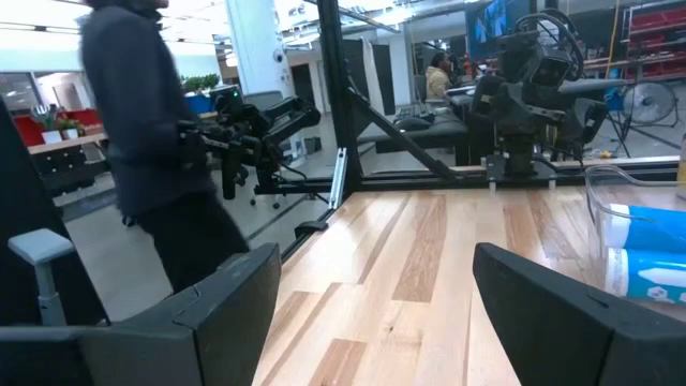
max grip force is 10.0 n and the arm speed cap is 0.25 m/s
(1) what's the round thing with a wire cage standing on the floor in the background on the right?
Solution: it looks like a floor fan.
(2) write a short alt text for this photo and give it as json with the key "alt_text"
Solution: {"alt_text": "a wooden tabletop seen between two dark gripper fingers, with black robot arms and a workshop behind it"}
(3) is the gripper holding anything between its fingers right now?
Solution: no, it's empty
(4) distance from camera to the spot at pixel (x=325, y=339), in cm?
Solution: 35.9 cm.
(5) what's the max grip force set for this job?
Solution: 10.0 n
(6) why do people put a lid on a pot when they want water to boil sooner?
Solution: the lid traps heat and steam, so the water warms up faster.
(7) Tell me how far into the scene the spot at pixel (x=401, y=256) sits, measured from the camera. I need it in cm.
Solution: 50.3 cm.
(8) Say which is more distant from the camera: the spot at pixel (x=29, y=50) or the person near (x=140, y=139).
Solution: The spot at pixel (x=29, y=50).
